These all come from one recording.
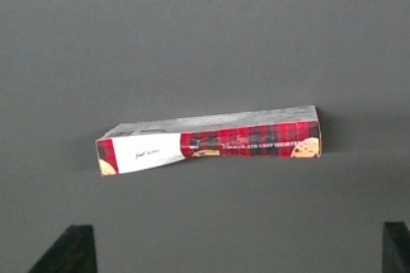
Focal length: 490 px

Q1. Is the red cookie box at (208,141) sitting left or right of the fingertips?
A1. Left

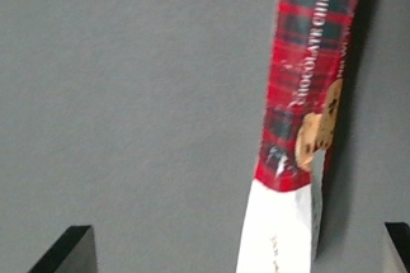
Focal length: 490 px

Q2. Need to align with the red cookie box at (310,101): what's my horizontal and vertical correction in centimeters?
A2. 3.0 cm right / 2.6 cm up

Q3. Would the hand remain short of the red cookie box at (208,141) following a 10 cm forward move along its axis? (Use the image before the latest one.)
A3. Yep

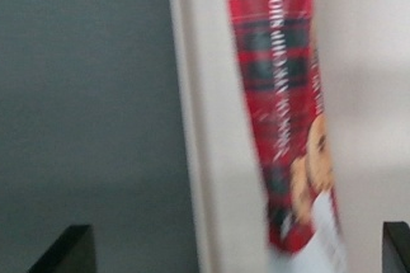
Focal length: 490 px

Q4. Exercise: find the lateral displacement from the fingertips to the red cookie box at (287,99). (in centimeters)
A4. 1.9 cm right

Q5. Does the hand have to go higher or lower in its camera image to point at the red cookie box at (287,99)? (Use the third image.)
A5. Up

